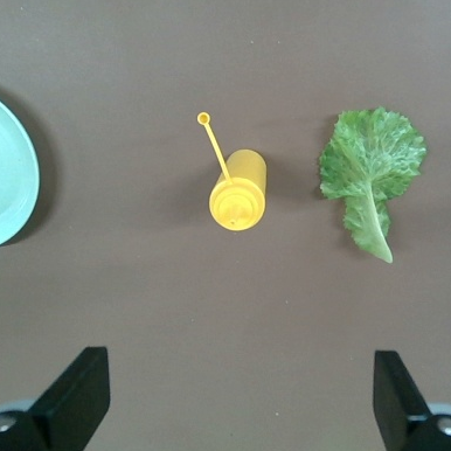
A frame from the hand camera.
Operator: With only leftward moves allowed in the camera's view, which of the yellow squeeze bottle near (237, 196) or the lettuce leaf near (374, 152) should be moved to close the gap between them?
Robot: the lettuce leaf
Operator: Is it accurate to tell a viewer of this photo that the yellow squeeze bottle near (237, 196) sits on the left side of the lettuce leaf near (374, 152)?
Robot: yes
